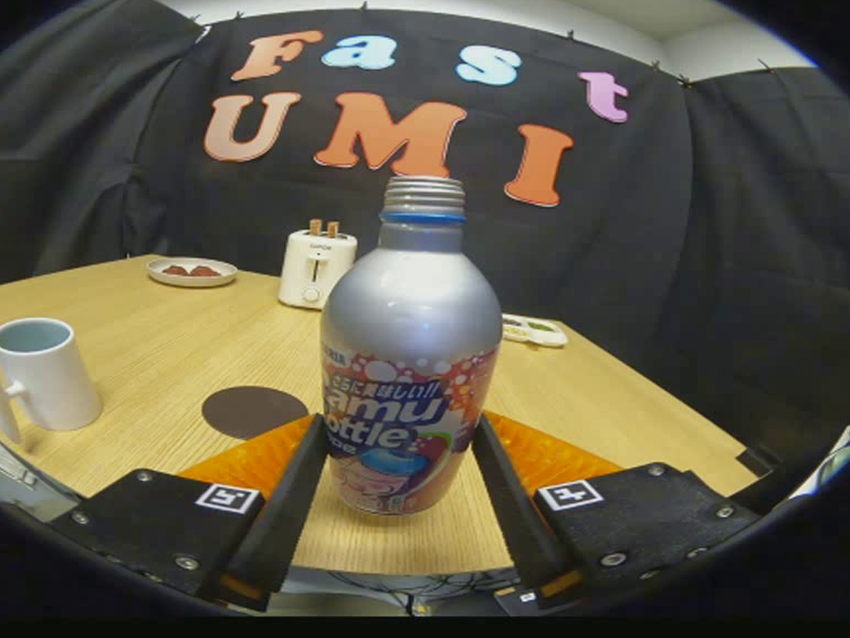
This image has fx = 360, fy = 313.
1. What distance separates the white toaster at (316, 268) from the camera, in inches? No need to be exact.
The camera is 25 inches from the white toaster at (316, 268).
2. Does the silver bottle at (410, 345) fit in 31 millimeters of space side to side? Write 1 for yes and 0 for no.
0
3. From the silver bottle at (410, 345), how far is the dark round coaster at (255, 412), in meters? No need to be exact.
Around 0.24 meters.
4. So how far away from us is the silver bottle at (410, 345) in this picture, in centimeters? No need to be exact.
Approximately 11 centimeters.
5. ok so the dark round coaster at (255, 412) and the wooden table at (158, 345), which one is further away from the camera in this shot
The wooden table is the more distant one.
